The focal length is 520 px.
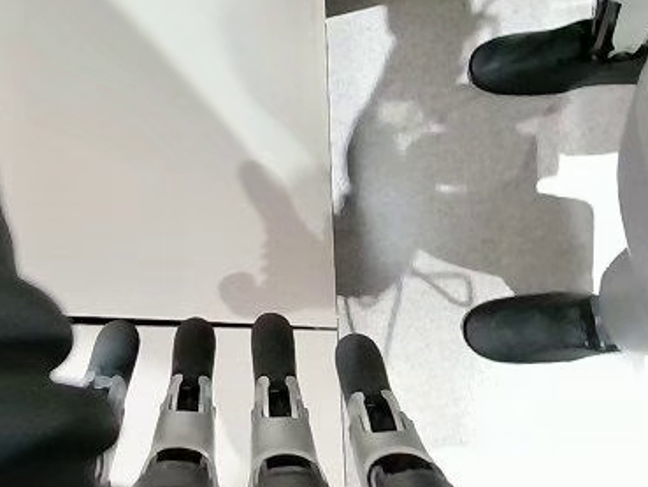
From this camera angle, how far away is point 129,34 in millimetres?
243

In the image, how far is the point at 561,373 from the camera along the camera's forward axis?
595 millimetres

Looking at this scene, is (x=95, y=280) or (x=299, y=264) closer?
(x=95, y=280)

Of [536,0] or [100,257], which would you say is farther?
[536,0]

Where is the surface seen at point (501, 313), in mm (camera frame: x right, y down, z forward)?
(176, 73, 584)

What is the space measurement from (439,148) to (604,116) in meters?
0.159

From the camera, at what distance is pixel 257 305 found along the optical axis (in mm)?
367

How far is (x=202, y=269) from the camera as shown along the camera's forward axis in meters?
0.295

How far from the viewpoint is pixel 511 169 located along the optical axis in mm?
635

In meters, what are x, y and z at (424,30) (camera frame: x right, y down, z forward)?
(0.115, -0.256, 0.682)

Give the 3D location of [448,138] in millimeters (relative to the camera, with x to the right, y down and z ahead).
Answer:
(139, -121, 657)

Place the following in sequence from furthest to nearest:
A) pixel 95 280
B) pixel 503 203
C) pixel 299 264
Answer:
1. pixel 503 203
2. pixel 299 264
3. pixel 95 280

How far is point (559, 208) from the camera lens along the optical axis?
61.8 cm

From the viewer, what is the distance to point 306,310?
46.6 centimetres

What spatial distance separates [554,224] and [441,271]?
12.0 cm

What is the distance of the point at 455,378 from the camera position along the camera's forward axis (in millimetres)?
615

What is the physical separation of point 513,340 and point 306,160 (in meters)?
0.278

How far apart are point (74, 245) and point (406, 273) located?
1.609 feet

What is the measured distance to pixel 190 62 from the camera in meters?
0.300

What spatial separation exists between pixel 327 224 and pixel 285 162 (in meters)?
0.122

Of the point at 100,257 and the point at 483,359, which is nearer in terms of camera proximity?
the point at 100,257

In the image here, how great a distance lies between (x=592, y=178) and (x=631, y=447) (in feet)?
0.883

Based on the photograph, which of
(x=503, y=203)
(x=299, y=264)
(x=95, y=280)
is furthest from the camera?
(x=503, y=203)
